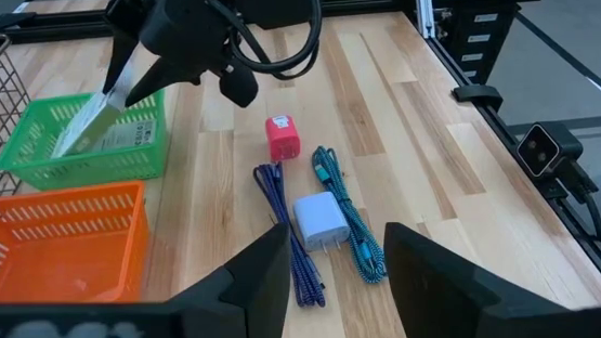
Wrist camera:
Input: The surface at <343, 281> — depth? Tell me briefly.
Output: Approximately 304 mm.
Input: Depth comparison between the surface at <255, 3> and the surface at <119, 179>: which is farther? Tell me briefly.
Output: The surface at <119, 179> is further away.
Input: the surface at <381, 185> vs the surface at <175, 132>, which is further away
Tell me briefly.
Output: The surface at <175, 132> is the more distant one.
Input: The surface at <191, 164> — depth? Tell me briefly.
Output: That's 410 mm.
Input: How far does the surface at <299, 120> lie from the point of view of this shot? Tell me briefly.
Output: Estimated at 458 mm.
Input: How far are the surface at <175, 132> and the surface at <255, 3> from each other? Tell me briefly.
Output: They're about 263 mm apart.
